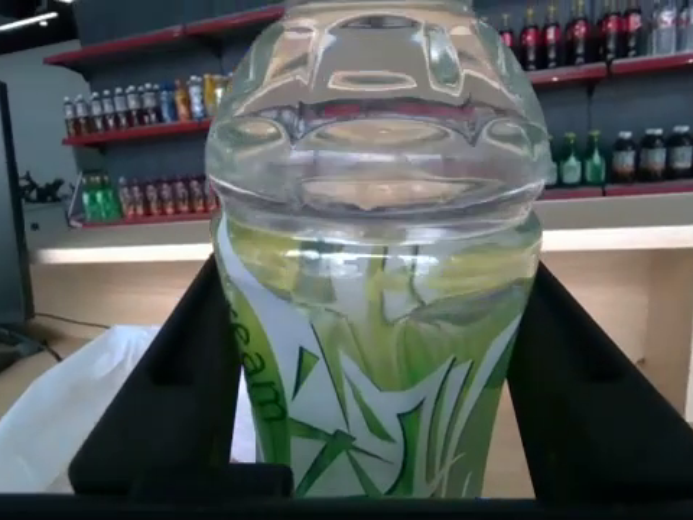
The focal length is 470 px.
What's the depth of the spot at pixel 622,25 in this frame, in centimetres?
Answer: 154.8 centimetres
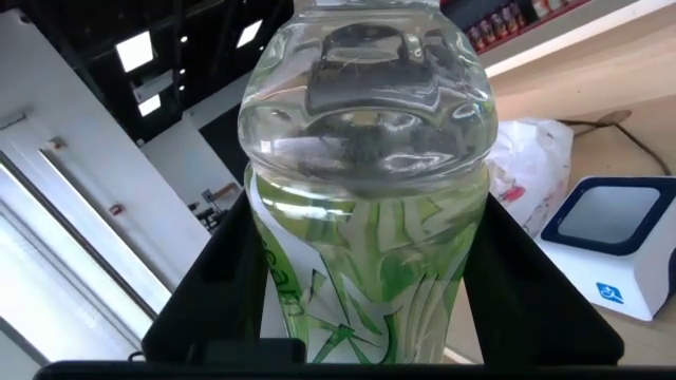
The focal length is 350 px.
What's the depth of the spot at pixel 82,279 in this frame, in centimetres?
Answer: 285.0 centimetres
